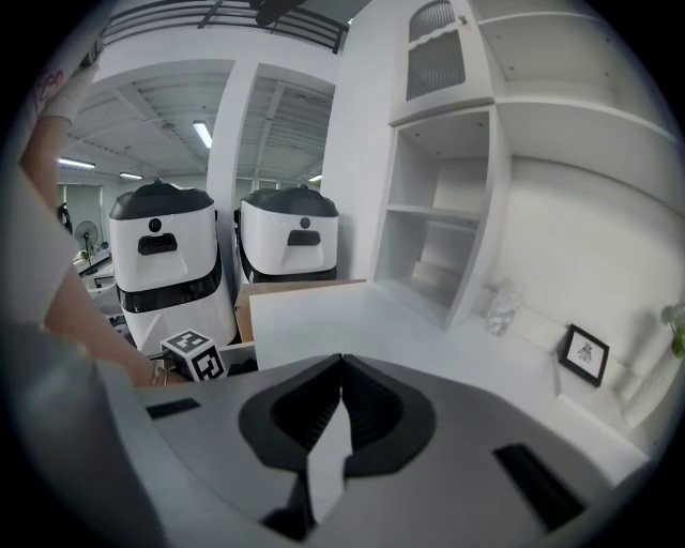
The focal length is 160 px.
1. Could you figure out which of the spot at (287, 273) and the spot at (257, 184) is farther away?
The spot at (257, 184) is deeper.
2. Say whether the spot at (256, 273) sits closer to the lens than the spot at (383, 326) does. Reply YES or NO.
NO.
3. Between the spot at (208, 225) and the spot at (280, 171), which is at greater depth?
the spot at (280, 171)
4. The spot at (475, 343) is how far from the camera, in centimetres? Round it.
It's roughly 29 cm from the lens.
5. Not the pixel distance, the real one: how far is the spot at (280, 171) from the spot at (208, 225), in centimetres? Round it.
It's about 500 cm.
